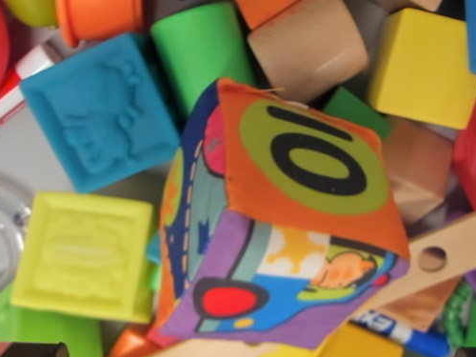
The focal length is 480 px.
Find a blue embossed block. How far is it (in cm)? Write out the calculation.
Location: (99, 109)
Edges: (48, 137), (159, 91)
Apparent span = √((159 − 48)² + (137 − 91)²) = 120 px
Physical span ≈ 5.5 cm
Depth = focal length × physical span / apparent span = 480 × 5.5 / 120 = 22.0 cm
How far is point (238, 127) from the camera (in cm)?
17.9
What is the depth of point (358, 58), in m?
0.23
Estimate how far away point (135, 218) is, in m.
0.24
